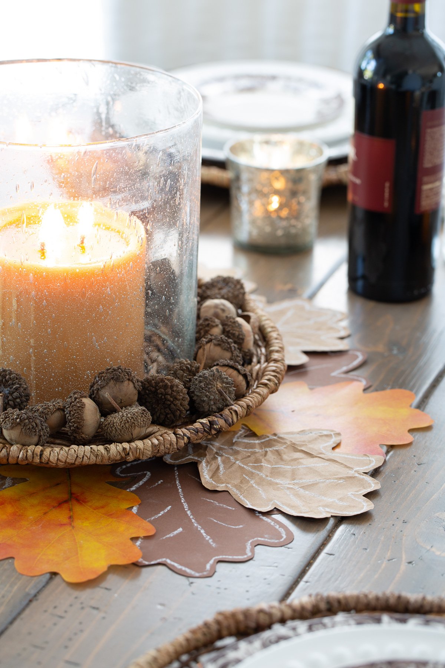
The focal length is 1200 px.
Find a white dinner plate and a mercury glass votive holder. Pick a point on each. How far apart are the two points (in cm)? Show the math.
White dinner plate: pixel (272, 101), depth ≈ 114.2 cm
Mercury glass votive holder: pixel (275, 192), depth ≈ 95.4 cm
Gap in the image plane ≈ 10.9 cm
Depth gap = 114.2 − 95.4 = 18.8 cm
Distance = √(gap in the image plane² + depth gap²) = √(10.9² + 18.8²) = 21.7 cm
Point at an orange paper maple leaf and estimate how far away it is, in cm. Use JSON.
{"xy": [342, 415], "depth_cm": 75.5}
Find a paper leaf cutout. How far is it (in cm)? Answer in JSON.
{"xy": [287, 473], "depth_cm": 69.9}
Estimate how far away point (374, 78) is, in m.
0.82
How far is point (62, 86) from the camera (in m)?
0.79
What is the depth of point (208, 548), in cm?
64.9
